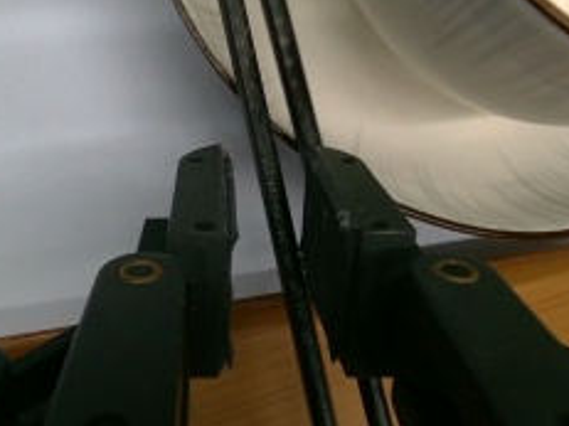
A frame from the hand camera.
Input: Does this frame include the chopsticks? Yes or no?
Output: yes
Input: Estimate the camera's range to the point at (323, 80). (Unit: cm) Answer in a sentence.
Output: The estimated depth of the point at (323, 80) from the camera is 15.0 centimeters.
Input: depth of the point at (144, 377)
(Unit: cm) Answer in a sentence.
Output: The distance from the camera to the point at (144, 377) comes out to 5.4 centimeters.
